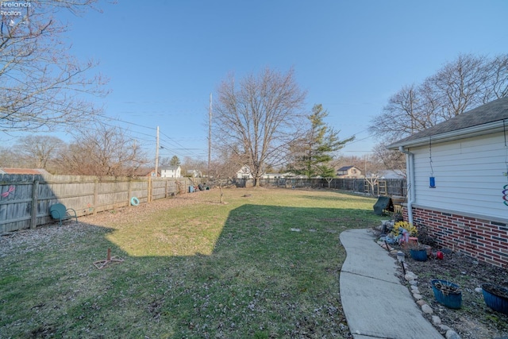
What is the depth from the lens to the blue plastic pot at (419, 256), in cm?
353.1
